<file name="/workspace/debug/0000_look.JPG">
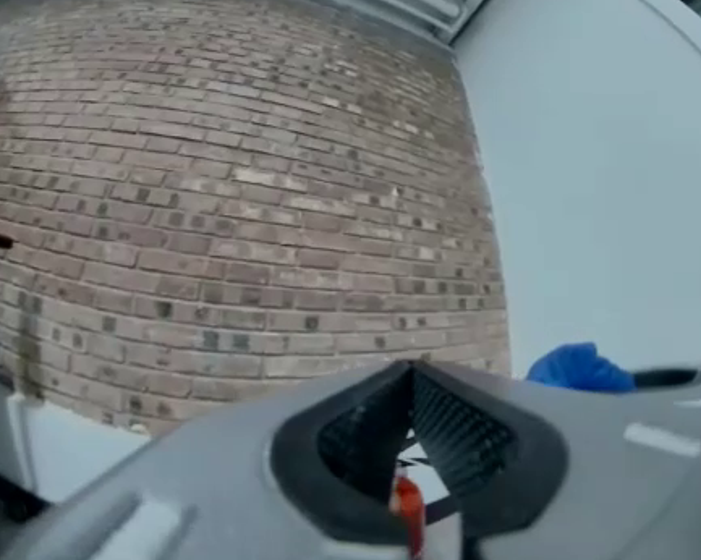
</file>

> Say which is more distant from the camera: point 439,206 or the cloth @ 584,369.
Point 439,206.
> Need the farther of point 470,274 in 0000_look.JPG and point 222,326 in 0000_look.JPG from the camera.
Point 470,274 in 0000_look.JPG.
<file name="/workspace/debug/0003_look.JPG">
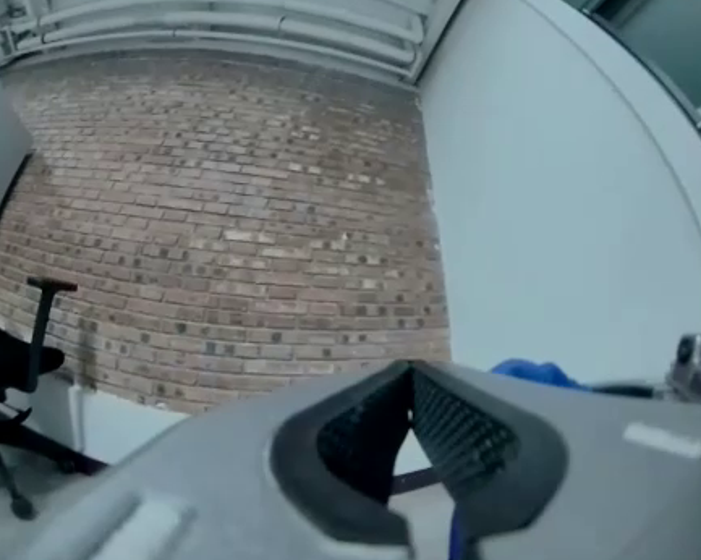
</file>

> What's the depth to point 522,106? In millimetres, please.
627mm.
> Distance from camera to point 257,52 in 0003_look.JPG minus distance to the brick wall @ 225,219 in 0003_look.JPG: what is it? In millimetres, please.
254mm.
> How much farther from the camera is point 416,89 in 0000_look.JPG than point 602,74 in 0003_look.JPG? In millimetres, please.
646mm.
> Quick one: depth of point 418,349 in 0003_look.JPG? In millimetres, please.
1046mm.
